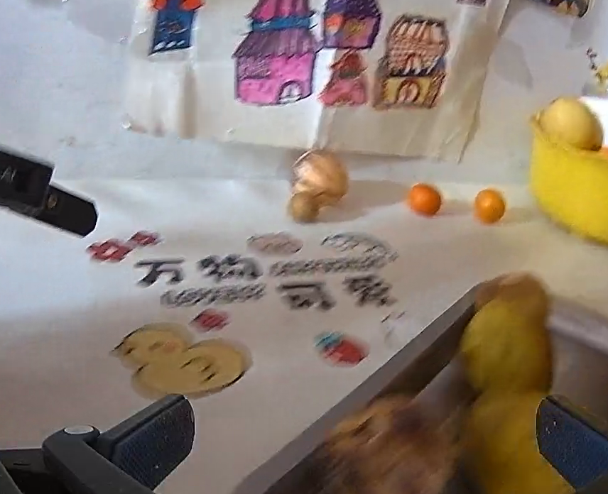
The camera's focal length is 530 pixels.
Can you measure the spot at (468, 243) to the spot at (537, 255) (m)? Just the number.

0.070

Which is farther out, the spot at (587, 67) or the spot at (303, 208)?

spot at (587, 67)

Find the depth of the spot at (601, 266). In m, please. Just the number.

0.458

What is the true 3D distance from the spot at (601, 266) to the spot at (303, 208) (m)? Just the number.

0.294

